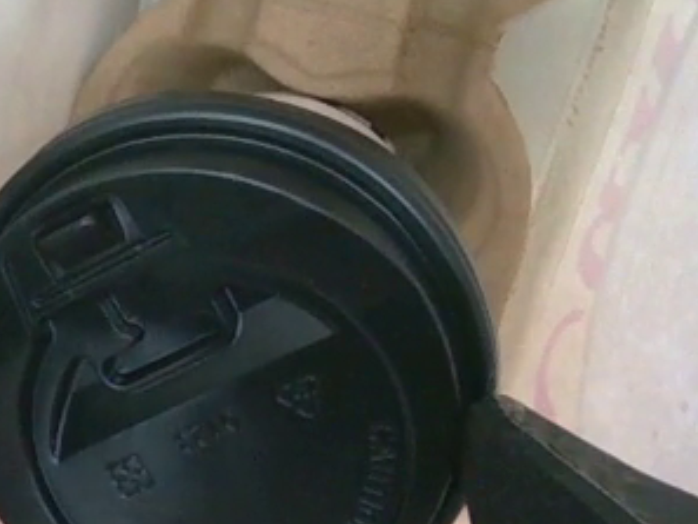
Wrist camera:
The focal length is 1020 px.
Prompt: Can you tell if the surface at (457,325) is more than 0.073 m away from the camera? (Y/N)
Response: Y.

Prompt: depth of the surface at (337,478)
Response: Approx. 0.144 m.

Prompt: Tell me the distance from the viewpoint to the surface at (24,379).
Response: Approx. 0.136 m.

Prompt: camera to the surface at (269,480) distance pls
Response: Approx. 0.144 m.

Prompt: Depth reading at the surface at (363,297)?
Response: Approx. 0.136 m.

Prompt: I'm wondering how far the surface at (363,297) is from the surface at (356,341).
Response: Approx. 0.006 m.

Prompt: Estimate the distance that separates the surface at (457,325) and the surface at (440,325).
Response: Approx. 0.004 m.

